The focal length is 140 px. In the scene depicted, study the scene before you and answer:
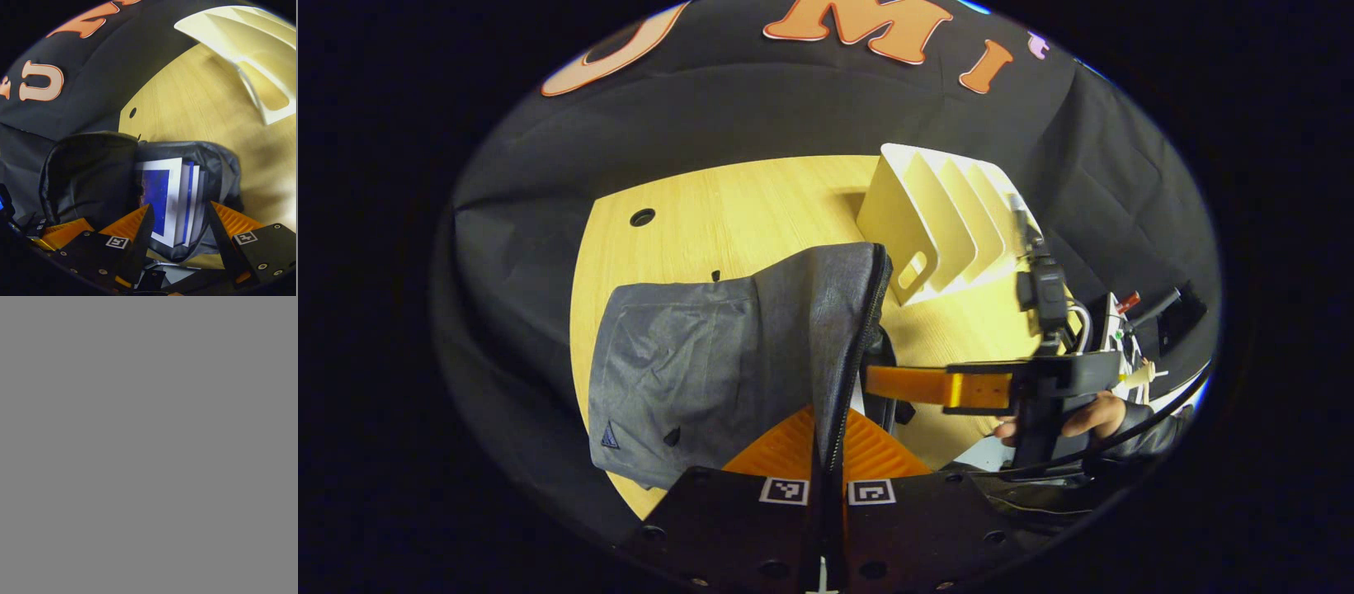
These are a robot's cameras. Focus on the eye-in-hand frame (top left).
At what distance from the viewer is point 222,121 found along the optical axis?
0.202 m

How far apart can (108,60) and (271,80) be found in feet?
1.701

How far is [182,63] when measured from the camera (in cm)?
35.0

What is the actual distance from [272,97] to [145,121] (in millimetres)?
363

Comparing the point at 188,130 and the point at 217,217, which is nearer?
the point at 217,217

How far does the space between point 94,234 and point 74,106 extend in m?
0.690

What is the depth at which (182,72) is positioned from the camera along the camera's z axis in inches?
13.17

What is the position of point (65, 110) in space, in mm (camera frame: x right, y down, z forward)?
(-458, -226, 588)

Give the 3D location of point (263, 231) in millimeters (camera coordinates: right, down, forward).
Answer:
(73, 66, 45)

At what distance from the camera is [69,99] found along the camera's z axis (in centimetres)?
52.8

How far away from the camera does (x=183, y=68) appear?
336 millimetres

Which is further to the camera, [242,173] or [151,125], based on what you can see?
[151,125]

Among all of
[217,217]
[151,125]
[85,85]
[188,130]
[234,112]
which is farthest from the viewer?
[85,85]

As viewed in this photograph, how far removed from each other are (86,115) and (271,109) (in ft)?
2.552

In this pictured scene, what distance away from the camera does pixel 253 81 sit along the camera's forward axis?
0.154 metres

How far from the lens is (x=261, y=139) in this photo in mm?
140

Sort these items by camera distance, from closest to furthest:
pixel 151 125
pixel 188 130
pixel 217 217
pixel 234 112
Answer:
pixel 217 217
pixel 234 112
pixel 188 130
pixel 151 125

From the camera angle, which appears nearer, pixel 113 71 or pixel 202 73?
pixel 202 73

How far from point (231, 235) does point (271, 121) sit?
186mm

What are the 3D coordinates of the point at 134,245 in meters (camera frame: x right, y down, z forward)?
(-0.015, 0.079, 0.070)

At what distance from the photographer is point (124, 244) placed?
6.5 centimetres

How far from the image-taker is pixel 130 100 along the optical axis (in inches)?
24.22

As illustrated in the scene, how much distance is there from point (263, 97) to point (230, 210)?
205mm
